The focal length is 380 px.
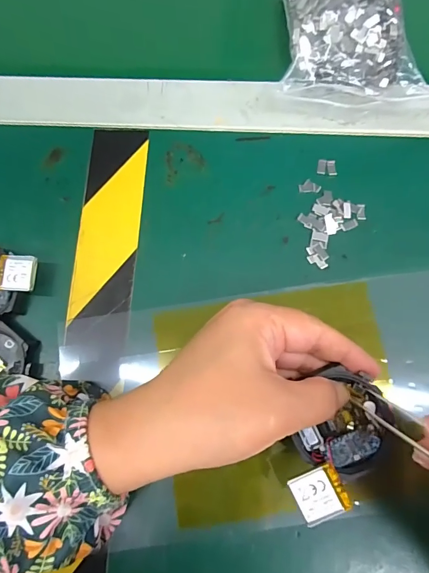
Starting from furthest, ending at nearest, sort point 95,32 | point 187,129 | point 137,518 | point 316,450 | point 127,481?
point 95,32
point 187,129
point 137,518
point 316,450
point 127,481

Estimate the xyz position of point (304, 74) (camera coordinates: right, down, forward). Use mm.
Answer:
(62, -148, 276)

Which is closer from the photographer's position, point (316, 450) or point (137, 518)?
point (316, 450)

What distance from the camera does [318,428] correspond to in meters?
0.194

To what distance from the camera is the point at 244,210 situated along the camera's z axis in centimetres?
25.6

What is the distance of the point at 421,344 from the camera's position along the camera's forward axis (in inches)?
9.32

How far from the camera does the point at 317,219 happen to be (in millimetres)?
253

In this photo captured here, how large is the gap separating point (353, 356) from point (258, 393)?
6.5cm

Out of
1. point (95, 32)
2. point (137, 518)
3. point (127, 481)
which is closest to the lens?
point (127, 481)

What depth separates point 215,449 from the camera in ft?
0.500

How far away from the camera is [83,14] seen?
0.745m

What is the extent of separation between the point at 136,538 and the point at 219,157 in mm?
245

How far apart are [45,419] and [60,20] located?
81.3 centimetres

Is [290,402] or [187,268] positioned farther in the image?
[187,268]

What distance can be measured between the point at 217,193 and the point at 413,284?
13.6cm

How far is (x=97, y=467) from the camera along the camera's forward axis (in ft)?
0.492

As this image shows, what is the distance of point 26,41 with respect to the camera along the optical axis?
2.188 feet

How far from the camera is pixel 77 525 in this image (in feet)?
0.503

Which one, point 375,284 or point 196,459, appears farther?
point 375,284

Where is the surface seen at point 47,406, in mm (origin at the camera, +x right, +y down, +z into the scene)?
(-72, 52, 163)

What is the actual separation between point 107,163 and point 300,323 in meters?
0.174

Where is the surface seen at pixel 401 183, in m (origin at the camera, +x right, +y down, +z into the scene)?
(0.124, -0.069, 0.264)

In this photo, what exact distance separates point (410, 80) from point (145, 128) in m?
0.177
